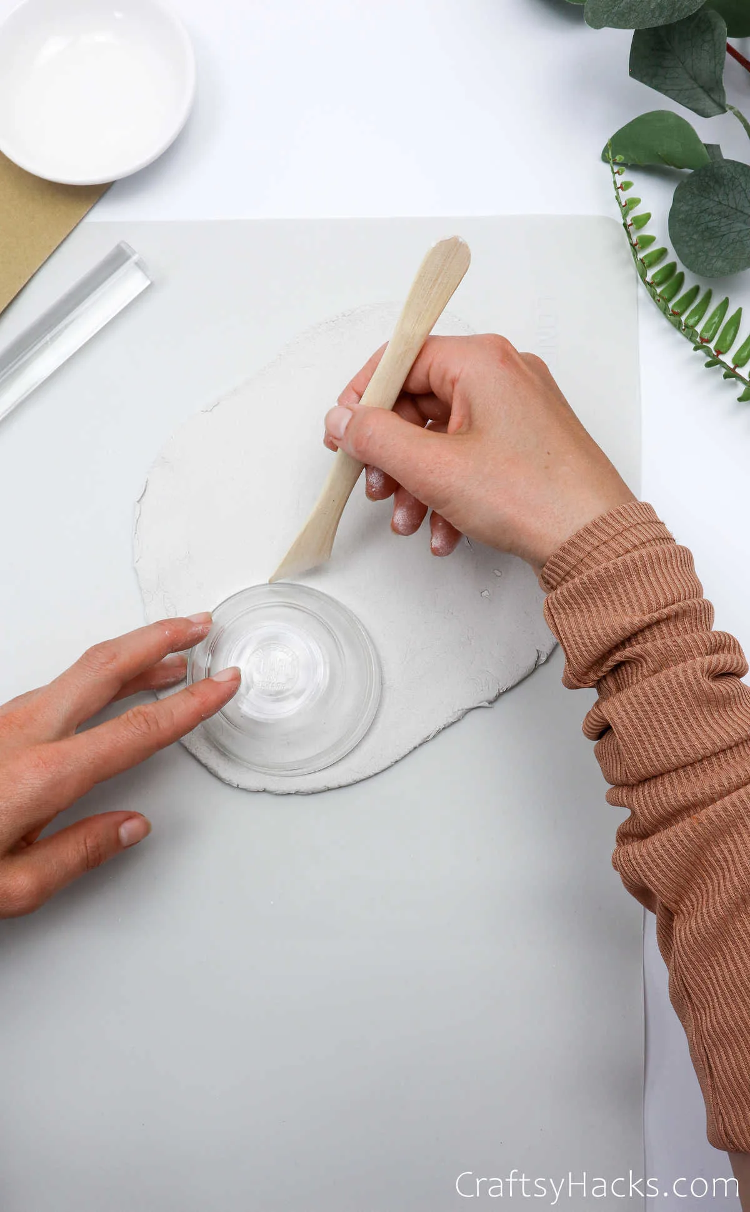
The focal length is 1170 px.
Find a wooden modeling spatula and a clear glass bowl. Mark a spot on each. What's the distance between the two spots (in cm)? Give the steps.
Wooden modeling spatula: at (380, 397), depth ≈ 44.7 cm
Clear glass bowl: at (290, 677), depth ≈ 48.9 cm
Difference across the image ≈ 11.6 cm
Depth difference = 48.9 − 44.7 = 4.2 cm
Total distance = √(difference across the image² + depth difference²) = √(11.6² + 4.2²) = 12.3 cm
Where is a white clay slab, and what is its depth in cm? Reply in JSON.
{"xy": [369, 566], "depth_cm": 49.0}
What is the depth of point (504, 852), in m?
0.49
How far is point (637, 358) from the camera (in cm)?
51.1
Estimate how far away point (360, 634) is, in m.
0.48
